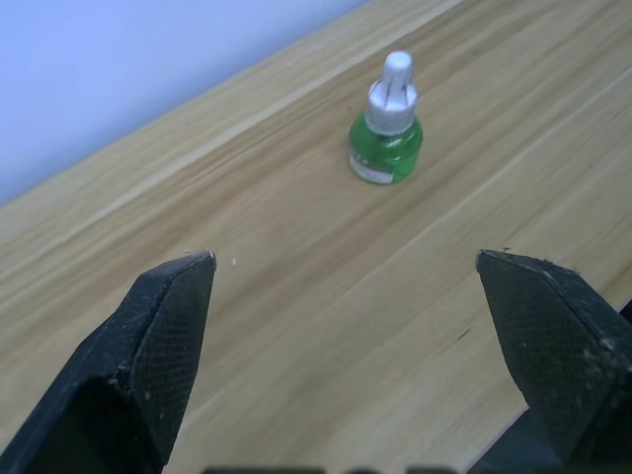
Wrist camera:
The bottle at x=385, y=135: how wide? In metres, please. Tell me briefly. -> The real width of the bottle at x=385, y=135 is roughly 0.032 m.
